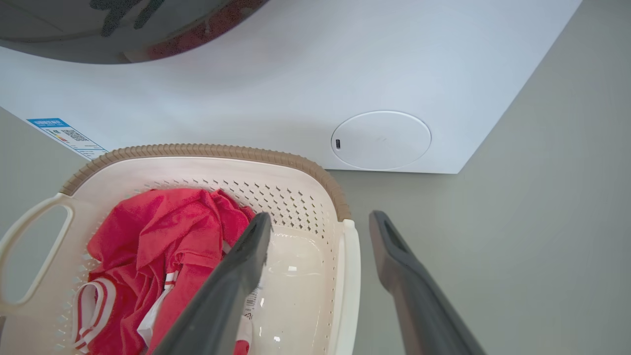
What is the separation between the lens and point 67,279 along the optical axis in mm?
224

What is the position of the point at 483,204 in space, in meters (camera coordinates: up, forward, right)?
(-0.036, 0.305, 0.217)

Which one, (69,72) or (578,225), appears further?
(578,225)

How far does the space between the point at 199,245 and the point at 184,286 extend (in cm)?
3.9

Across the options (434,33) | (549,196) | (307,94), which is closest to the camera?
(434,33)

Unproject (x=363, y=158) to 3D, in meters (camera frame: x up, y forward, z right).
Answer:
(0.023, 0.296, 0.060)

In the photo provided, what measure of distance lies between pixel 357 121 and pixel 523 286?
26.3cm

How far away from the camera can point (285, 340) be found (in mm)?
257

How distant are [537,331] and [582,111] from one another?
0.32 metres

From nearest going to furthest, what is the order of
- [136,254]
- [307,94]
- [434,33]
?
[434,33]
[307,94]
[136,254]

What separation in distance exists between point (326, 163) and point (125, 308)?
0.27 meters

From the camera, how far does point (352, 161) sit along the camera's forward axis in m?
0.31

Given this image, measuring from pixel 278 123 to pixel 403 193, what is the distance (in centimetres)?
19.1

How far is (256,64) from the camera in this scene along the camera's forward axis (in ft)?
0.62

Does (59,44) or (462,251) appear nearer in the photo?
(59,44)

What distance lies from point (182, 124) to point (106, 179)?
96 mm

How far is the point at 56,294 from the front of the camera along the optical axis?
21.4 centimetres

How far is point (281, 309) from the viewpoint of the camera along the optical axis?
0.27m

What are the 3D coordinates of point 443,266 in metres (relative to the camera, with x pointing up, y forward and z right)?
(-0.107, 0.282, 0.152)

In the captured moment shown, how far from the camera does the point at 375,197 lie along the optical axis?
0.33 metres

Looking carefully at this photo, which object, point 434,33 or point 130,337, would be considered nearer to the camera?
point 434,33

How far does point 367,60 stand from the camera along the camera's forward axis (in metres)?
0.17

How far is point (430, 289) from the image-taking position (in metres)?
0.07
